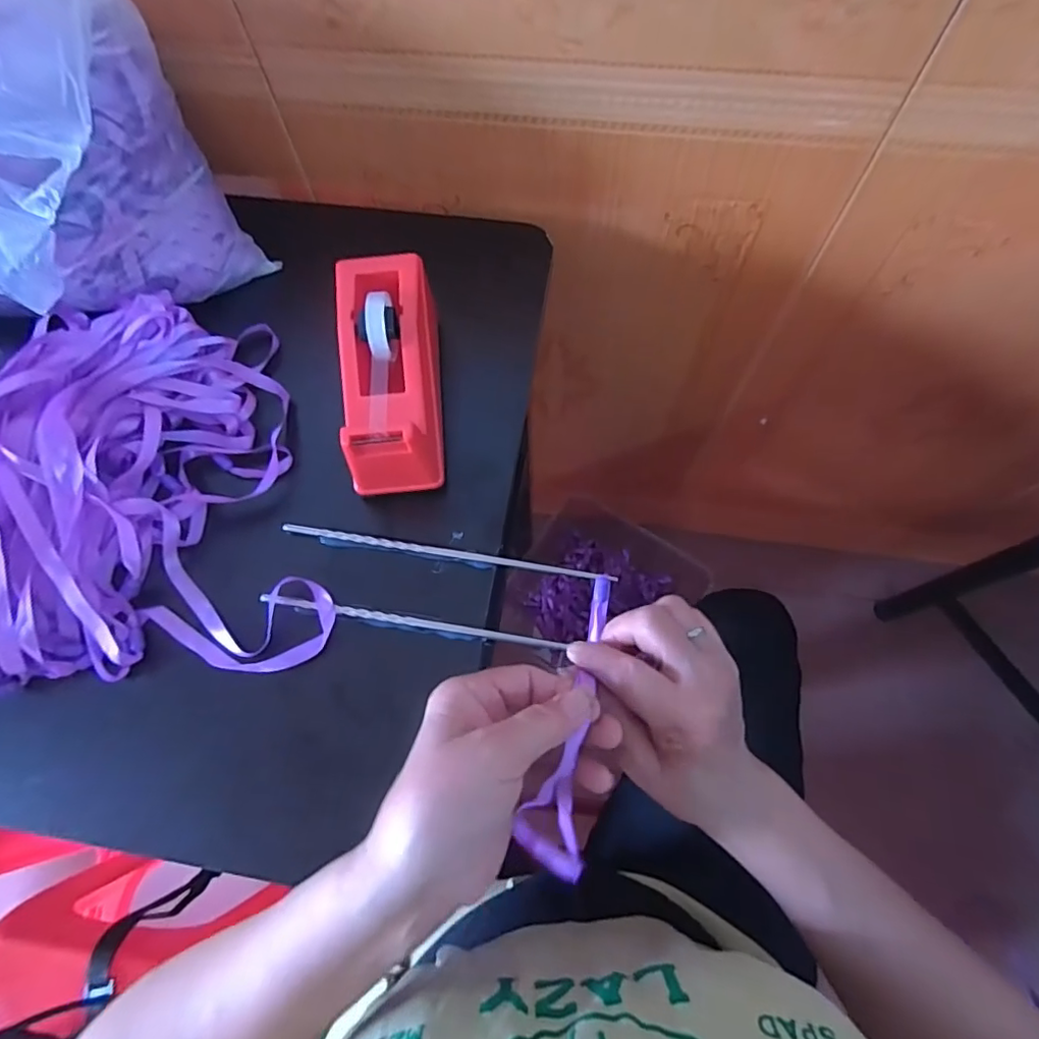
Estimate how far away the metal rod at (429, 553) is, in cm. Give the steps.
Edge pixels: (282, 530), (613, 581)
Physical size ≈ 22.2 cm
Size in pixels = sqrt((613 - 282)^2 + (581 - 530)^2) = 335 px
Focal length ≈ 580 px
Depth = focal length * physical size / size in pixels = 580 * 22.2 / 335 = 38.4 cm
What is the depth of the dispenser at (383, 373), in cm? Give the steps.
Edge pixels: (382, 255), (394, 494)
Physical size ≈ 16.1 cm
Size in pixels = sqrt((394 - 382)^2 + (494 - 255)^2) = 239 px
Depth = focal length * physical size / size in pixels = 580 * 16.1 / 239 = 39.1 cm
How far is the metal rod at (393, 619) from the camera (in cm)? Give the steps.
Edge pixels: (261, 596), (563, 650)
Physical size ≈ 19.4 cm
Size in pixels = sqrt((563 - 261)^2 + (650 - 596)^2) = 307 px
Depth = focal length * physical size / size in pixels = 580 * 19.4 / 307 = 36.7 cm
